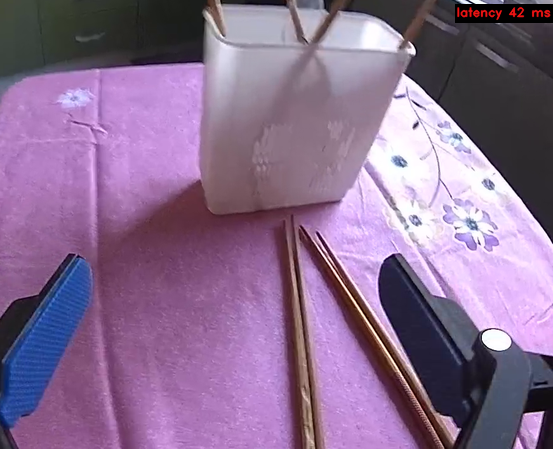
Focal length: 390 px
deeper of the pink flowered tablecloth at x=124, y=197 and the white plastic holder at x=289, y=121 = The pink flowered tablecloth.
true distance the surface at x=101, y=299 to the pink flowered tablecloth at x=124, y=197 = 10.0 centimetres.
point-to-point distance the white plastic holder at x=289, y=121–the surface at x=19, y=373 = 23.1 centimetres.
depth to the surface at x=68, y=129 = 35.4 centimetres.
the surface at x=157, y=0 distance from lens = 154.3 centimetres.
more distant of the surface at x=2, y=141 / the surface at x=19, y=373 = The surface at x=2, y=141.
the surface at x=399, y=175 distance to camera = 40.7 centimetres.
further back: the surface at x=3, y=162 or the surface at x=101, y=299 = The surface at x=3, y=162.
